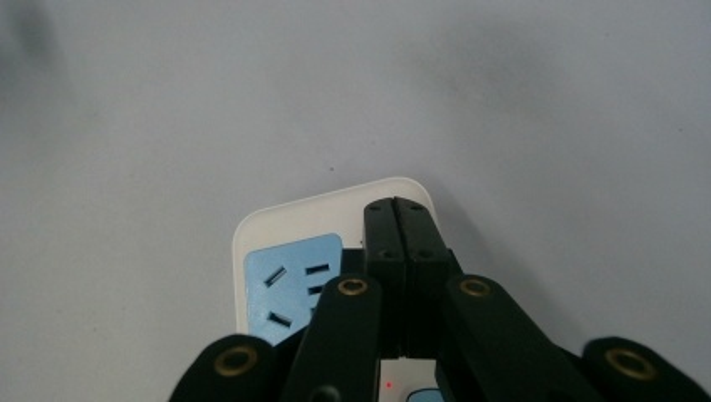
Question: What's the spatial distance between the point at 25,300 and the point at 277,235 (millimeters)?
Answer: 144 mm

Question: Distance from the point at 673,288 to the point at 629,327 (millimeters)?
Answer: 20 mm

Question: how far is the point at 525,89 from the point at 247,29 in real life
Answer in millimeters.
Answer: 145 mm

